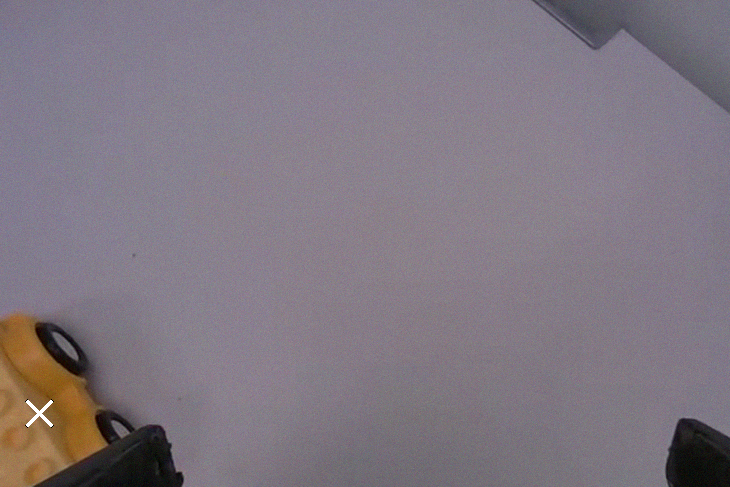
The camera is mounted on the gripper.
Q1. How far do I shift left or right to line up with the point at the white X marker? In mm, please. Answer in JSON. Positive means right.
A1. {"right_mm": -144}

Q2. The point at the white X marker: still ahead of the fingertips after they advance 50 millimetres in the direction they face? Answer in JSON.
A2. {"answer": true}

